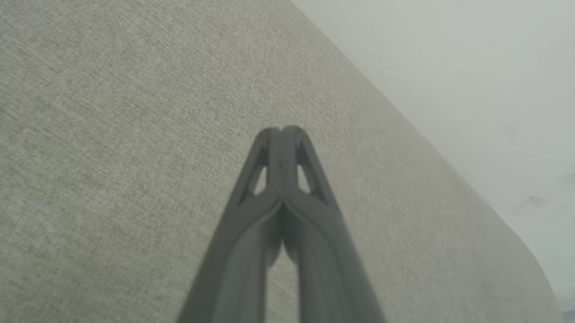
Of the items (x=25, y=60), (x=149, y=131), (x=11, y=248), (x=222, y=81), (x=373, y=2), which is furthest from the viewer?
(x=373, y=2)

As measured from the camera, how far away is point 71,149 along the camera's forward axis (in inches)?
6.95

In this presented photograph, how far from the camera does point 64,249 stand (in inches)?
6.37

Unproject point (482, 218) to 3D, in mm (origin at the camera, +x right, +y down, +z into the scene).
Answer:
(233, 67, 504)

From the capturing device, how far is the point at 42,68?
0.592ft

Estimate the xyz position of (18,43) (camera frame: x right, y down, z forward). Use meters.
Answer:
(-0.117, -0.051, 0.177)

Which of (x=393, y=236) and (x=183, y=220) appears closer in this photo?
(x=183, y=220)

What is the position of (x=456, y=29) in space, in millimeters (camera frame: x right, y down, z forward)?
(259, -203, 609)

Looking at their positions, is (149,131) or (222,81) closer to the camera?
(149,131)

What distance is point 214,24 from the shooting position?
0.937ft

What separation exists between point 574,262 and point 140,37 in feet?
3.62

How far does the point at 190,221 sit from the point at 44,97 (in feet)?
0.28

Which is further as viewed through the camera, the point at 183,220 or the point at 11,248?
the point at 183,220

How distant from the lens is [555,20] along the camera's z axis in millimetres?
582

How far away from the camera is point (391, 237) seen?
1.076 feet

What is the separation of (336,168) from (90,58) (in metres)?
0.18

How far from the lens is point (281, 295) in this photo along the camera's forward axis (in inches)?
9.04

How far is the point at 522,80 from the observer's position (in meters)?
0.66

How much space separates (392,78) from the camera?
26.91 inches

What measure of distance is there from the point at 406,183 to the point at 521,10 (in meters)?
0.38

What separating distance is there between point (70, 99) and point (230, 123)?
0.09m

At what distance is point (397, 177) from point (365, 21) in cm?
32.7

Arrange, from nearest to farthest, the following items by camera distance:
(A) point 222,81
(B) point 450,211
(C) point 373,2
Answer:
(A) point 222,81, (B) point 450,211, (C) point 373,2
